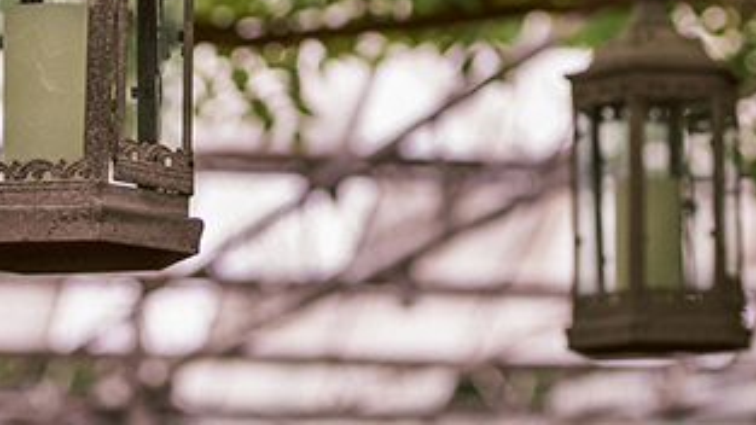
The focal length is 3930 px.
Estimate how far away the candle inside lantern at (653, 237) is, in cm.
417.5
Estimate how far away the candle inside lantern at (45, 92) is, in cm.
322.5
